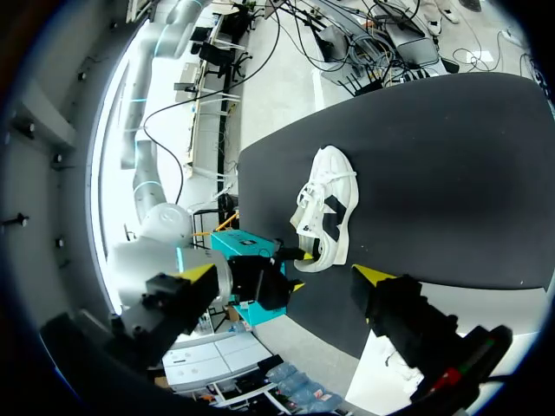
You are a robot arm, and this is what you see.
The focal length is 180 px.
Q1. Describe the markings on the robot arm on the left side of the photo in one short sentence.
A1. The pale arm has thin light-blue rings around its joints.

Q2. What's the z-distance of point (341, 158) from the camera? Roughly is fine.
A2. ~37 cm

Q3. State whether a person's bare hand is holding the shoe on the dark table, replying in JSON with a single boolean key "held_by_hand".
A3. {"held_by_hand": false}

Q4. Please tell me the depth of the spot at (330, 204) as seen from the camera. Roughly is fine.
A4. ~38 cm

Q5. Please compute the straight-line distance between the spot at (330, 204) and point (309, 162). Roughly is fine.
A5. ~17 cm

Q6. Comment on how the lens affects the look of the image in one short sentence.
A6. The wide fisheye lens bends the scene and leaves dark, blurry corners.

